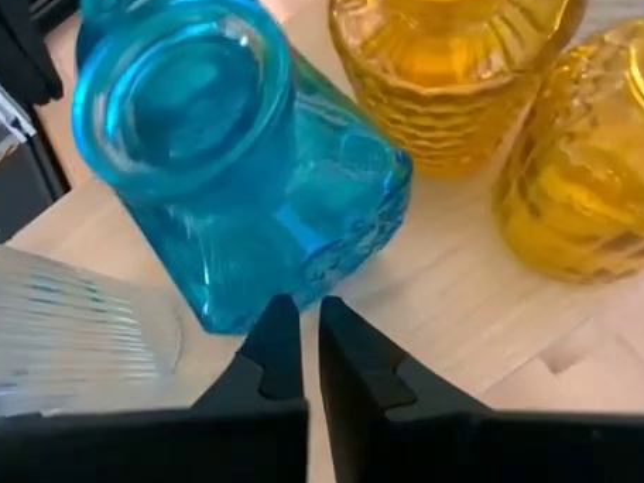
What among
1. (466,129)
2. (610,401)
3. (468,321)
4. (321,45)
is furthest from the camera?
(610,401)

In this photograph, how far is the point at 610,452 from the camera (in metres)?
0.043

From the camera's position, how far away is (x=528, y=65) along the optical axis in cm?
12.9

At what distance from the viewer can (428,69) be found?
13.2cm

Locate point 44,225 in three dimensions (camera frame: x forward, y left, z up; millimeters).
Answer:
(239, 153, 9)

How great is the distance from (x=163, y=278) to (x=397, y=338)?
0.114 m

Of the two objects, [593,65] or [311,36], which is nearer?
[593,65]

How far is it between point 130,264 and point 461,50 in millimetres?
176

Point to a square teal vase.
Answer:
(250,318)

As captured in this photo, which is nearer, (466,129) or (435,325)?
(466,129)

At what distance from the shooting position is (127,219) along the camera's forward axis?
0.760 ft

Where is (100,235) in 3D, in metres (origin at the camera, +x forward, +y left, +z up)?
(0.231, 0.116, 0.003)

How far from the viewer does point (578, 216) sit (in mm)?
136

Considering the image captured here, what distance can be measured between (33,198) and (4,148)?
7.7 cm

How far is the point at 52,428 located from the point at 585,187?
0.424ft

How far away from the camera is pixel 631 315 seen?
0.313 m

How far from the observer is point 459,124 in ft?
0.499

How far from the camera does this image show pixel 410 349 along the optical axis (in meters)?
0.191
